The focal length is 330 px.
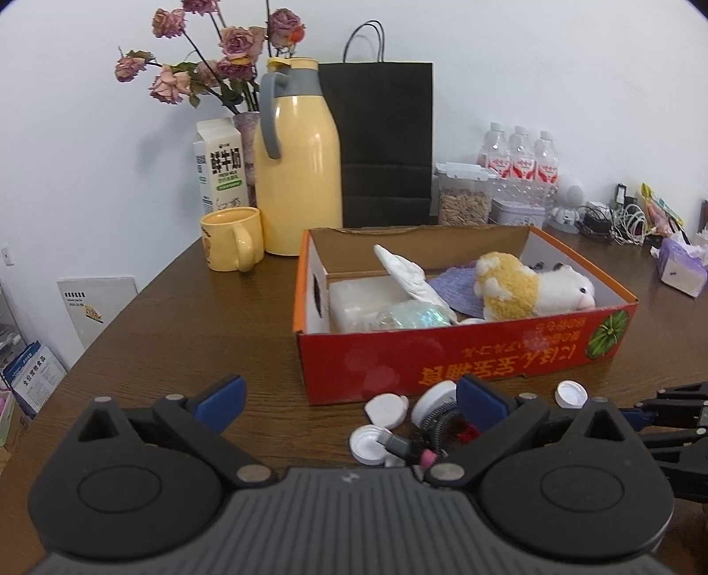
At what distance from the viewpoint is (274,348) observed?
12.40 inches

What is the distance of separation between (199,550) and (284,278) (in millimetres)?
421

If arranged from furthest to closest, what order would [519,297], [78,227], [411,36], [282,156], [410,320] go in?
[78,227]
[411,36]
[282,156]
[519,297]
[410,320]

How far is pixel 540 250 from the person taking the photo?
40.9 centimetres

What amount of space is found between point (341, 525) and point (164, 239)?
2.976ft

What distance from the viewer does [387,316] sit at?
25.8 cm

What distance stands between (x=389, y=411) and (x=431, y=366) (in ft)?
0.148

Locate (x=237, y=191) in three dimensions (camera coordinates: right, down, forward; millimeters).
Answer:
(-209, -191, 557)

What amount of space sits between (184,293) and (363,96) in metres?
0.451

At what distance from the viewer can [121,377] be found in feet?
0.876

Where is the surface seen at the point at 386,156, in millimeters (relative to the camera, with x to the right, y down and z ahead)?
(64, -255, 568)

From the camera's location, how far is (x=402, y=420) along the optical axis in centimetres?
22.5

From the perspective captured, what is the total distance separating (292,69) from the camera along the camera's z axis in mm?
395

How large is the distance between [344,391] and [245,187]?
0.466 metres

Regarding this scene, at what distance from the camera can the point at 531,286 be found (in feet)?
0.891

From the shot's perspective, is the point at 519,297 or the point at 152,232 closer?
the point at 519,297

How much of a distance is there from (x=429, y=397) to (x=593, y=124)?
828 mm

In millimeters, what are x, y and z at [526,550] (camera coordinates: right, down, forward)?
(29, 42, 36)

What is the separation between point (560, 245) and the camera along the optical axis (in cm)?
36.8

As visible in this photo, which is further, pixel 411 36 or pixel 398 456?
pixel 411 36

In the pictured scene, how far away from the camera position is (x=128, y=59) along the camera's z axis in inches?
15.07

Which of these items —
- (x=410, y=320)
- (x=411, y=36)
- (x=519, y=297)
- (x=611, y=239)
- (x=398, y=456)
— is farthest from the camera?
(x=611, y=239)

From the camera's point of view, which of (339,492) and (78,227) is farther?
(78,227)
